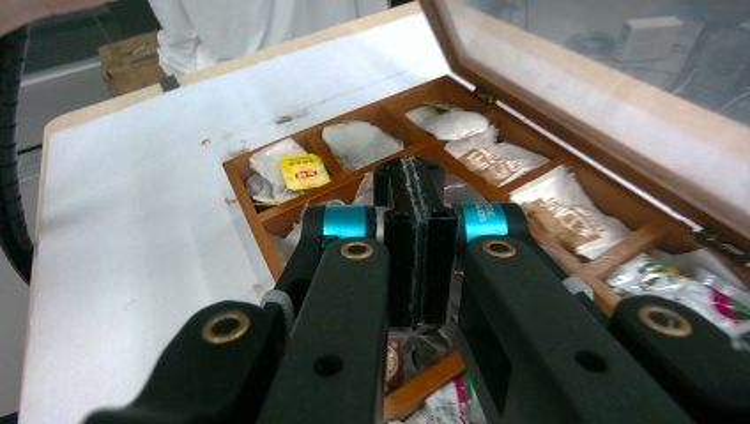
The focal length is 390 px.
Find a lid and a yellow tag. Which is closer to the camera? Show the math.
Lid: at (623, 73), depth ≈ 16.8 cm
Yellow tag: at (303, 170), depth ≈ 25.2 cm
Compare the depths: 16.8 < 25.2
Closer to the camera: lid
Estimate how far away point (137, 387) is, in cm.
21.8
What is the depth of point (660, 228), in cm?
19.6
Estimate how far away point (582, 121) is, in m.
0.216
